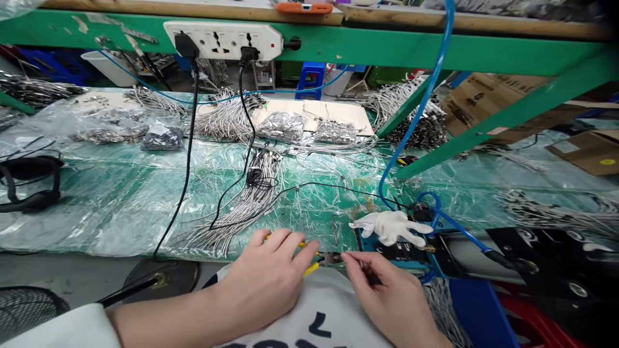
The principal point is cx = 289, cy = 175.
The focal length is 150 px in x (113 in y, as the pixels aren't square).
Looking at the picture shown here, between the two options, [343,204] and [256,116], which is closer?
[343,204]

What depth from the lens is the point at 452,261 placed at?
276 millimetres

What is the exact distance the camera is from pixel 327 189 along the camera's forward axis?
61.0cm

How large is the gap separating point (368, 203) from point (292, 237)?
468 mm

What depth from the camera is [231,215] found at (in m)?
0.524

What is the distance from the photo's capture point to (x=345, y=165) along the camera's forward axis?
688 millimetres

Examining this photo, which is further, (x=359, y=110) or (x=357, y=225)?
(x=359, y=110)

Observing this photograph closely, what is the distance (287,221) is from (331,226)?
0.152 meters

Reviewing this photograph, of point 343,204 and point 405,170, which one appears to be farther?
point 405,170

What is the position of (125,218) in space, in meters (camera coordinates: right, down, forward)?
(-0.565, 0.198, 0.528)

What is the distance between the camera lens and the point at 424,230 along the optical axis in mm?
300

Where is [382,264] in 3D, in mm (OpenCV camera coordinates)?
(113, 143, 184)

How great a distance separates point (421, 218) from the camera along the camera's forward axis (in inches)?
13.94

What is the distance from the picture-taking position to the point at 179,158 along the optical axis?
690 mm

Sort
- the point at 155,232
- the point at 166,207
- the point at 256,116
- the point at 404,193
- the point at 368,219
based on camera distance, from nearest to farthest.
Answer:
the point at 368,219
the point at 155,232
the point at 166,207
the point at 404,193
the point at 256,116

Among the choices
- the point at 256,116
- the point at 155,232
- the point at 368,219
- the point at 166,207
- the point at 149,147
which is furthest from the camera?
the point at 256,116

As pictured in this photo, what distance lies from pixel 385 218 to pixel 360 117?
80.9cm

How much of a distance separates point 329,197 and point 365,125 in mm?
639

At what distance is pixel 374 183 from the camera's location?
0.635m

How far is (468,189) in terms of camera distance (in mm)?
667

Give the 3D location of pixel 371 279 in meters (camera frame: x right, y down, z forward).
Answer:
(0.114, 0.191, 0.211)

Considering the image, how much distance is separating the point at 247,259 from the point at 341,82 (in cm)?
286.5

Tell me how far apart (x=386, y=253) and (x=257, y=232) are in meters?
0.448
